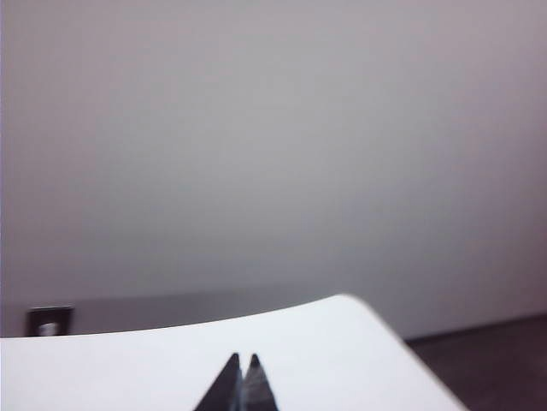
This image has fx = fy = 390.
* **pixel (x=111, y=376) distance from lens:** 450 millimetres
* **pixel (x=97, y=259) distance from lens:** 806 millimetres
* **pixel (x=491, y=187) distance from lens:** 1279 millimetres
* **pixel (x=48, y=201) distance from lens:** 696 millimetres
